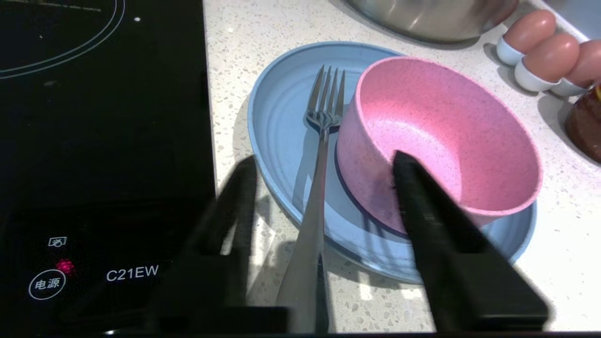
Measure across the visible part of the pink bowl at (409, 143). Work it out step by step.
Real span ≈ 12.5 cm
Edge pixels: (337, 151), (528, 132)
Span in the image = √((528 − 337)² + (151 − 132)²) = 192 px
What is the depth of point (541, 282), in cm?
20.1
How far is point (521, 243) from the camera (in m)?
0.170
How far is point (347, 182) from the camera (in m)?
0.193
